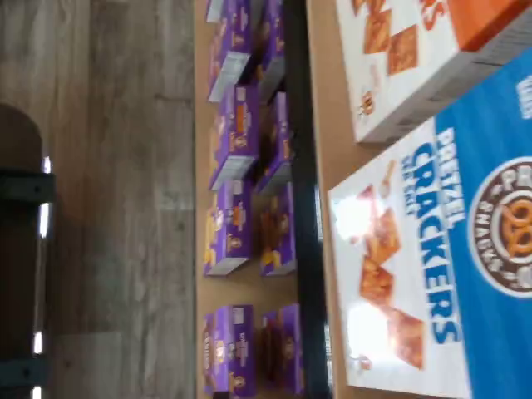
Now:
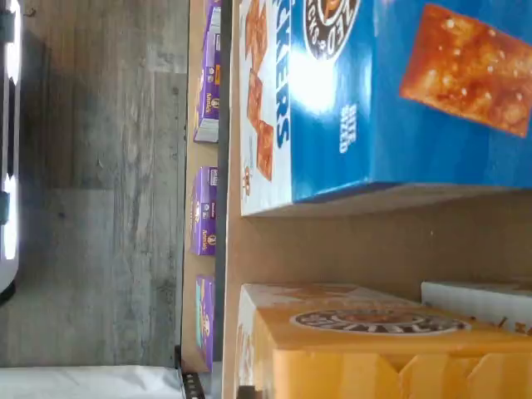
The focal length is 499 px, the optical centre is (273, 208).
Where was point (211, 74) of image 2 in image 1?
[230, 215]
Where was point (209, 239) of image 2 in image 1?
[236, 381]
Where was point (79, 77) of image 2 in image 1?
[87, 221]
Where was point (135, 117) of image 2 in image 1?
[143, 255]
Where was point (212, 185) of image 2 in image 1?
[236, 324]
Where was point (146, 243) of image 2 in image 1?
[154, 386]
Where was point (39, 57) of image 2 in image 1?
hidden
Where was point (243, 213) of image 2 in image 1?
[352, 384]
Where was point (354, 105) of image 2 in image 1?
out of view
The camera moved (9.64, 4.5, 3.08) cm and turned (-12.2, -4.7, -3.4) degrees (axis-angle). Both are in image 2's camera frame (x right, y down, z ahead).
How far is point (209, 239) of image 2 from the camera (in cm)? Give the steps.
Match in image 1: (236, 381)
Lens distortion: small
With the camera's turn undone = (236, 381) rotated by (12.2, 4.7, 3.4) degrees = (271, 267)
Parallax in x = 271 - 209 = 62 px
Pixels from centre = 271 - 273 = -2 px
Depth = (focal length * move right - pixels from centre * move ahead) / parallax = (499 * 9.64 - (-2) * 3.08) / 62 = (4810.36 - (-6.16)) / 62 = 4816.52 / 62 = 77.7 cm
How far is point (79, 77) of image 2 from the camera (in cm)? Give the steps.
Match in image 1: (87, 221)
Lens distortion: small
With the camera's turn undone = (87, 221) rotated by (12.2, 4.7, 3.4) degrees = (132, 105)
Parallax in x = 132 - 79 = 53 px
Pixels from centre = 132 - 273 = -141 px
Depth = (focal length * move right - pixels from centre * move ahead) / parallax = (499 * 9.64 - (-141) * 3.08) / 53 = (4810.36 - (-434.28)) / 53 = 5244.64 / 53 = 99.0 cm
